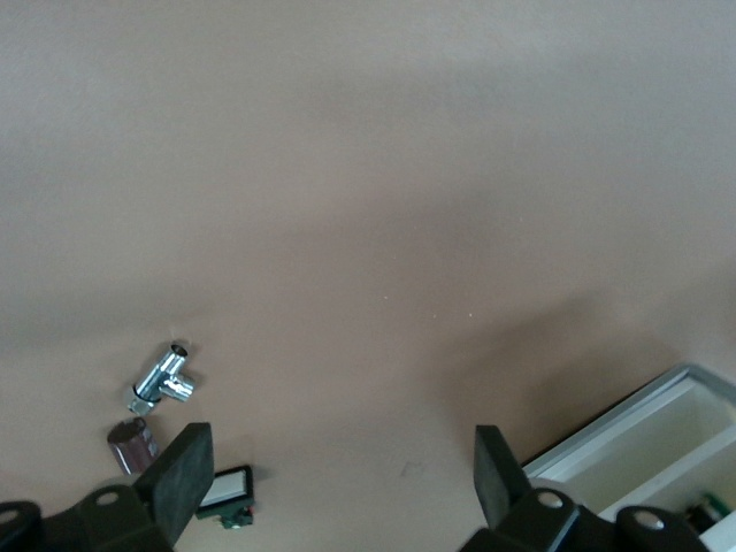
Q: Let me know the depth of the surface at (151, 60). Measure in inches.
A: It's roughly 10.9 inches from the lens.
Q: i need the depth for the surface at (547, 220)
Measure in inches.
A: Around 15.5 inches.
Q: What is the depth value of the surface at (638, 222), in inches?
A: The surface at (638, 222) sits about 16.5 inches away.
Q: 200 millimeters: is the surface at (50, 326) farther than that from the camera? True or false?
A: true
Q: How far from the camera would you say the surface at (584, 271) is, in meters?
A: I'd estimate 0.427 meters.
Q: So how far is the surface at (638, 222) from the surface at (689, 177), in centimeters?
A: The distance is about 6.1 centimeters.
